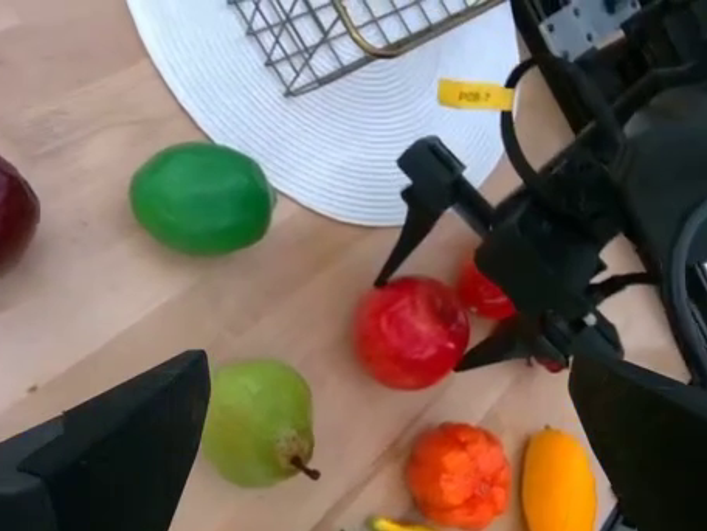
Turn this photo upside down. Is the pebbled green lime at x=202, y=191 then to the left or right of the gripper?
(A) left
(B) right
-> B
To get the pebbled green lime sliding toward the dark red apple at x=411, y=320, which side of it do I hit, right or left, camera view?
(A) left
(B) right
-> A
